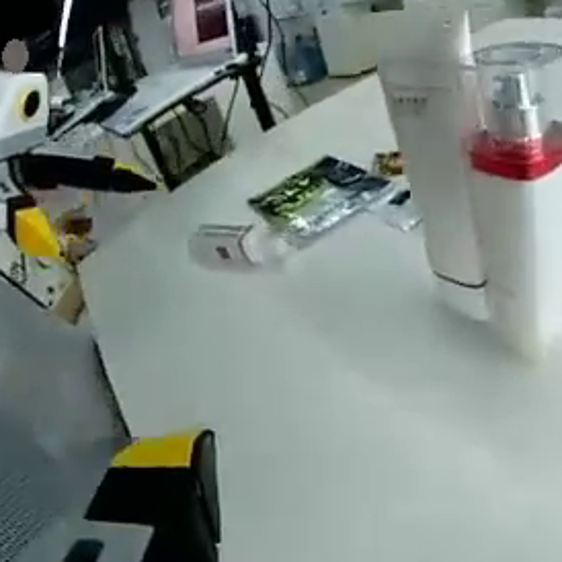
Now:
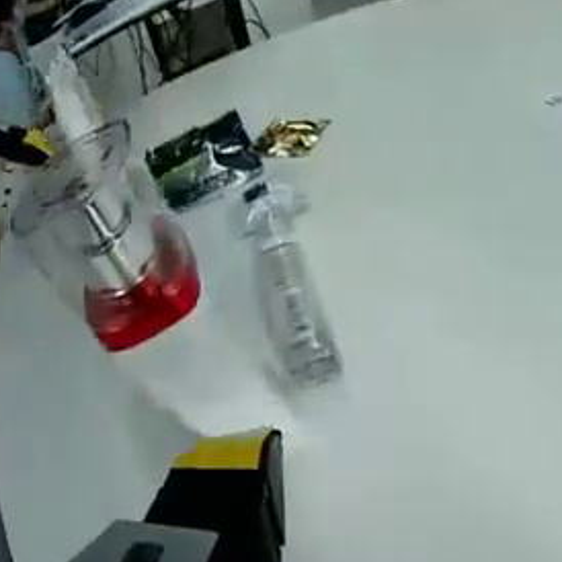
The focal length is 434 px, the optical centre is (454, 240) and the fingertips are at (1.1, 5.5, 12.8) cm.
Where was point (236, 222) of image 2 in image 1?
[393, 224]
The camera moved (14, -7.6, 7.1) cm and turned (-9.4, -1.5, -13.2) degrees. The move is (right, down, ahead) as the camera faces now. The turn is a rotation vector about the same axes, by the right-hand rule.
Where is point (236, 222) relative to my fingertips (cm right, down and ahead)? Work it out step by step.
Same point in image 1: (393, 224)
Lens distortion: too large to triangulate
Estimated depth ≈ 30.6 cm
Right of the camera ≈ -16.8 cm
Down from the camera ≈ -1.4 cm
Offset = (right, down, depth) - fingertips = (-16.8, -1.4, 30.6) - (1.1, 5.5, 12.8) = (-17.9, -6.9, 17.8) cm
Is that point where the fingertips would close? no
